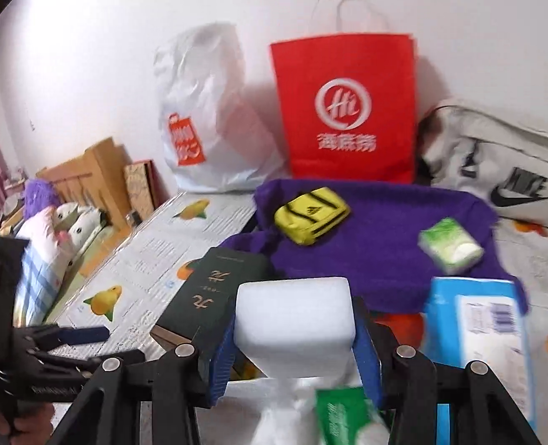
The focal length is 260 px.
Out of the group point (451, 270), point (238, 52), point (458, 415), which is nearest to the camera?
point (458, 415)

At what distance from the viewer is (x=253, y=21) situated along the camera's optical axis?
0.43m

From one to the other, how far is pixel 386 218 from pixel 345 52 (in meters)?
0.26

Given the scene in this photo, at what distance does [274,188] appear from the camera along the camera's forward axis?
0.42 meters

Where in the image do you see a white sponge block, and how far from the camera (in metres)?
(295, 320), 0.098 metres

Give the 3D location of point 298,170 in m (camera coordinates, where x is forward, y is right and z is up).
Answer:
(0.482, 0.046, 0.099)

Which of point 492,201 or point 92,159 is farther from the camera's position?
point 92,159

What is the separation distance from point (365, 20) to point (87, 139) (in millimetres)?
1175

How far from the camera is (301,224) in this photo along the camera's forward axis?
13.15 inches

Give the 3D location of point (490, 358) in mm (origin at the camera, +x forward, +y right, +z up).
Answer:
(117, 156, -99)

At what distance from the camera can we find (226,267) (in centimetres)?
25.0

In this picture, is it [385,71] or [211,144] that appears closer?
[385,71]

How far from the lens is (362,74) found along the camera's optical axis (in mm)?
322

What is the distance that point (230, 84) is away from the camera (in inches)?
14.90

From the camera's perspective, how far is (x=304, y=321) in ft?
0.32

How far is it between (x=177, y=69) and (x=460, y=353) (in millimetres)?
518

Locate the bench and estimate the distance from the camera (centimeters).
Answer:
(157,245), 41.4 centimeters

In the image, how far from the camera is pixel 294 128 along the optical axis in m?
0.43

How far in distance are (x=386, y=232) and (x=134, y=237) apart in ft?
1.47
